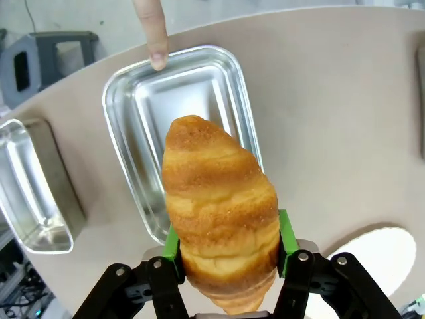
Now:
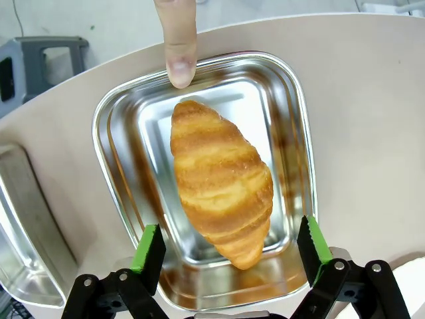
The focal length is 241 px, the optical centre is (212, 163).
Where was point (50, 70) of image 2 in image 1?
[62, 62]
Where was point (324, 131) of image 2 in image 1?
[277, 103]
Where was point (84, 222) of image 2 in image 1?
[92, 179]
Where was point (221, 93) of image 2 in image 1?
[194, 75]
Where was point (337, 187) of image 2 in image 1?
[293, 150]
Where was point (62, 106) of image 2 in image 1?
[79, 87]
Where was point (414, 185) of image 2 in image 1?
[374, 154]
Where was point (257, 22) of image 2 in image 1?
[221, 22]
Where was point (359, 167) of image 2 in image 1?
[313, 133]
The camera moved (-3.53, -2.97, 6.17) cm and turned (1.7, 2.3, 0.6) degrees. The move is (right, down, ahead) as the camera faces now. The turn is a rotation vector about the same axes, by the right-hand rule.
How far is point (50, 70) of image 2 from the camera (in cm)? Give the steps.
In image 1: (62, 62)
Lens distortion: too large to triangulate
Depth ~ 92.7 cm
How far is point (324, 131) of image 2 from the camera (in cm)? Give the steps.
In image 1: (277, 103)
Lens distortion: too large to triangulate
Depth ~ 18.7 cm
